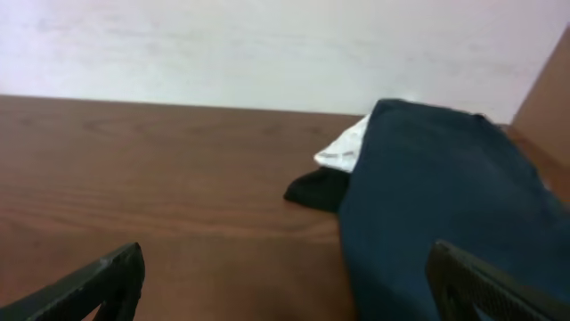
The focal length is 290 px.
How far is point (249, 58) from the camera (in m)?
0.55
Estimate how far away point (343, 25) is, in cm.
52.3
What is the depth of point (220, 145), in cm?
49.6
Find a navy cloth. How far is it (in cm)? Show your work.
Position in the image: (446, 184)
Edges: (340, 209), (564, 209)
Apparent size = 564 - 340 = 224 px
True size ~ 28.7 cm
Depth = focal length * true size / apparent size = 290 * 28.7 / 224 = 37.2 cm
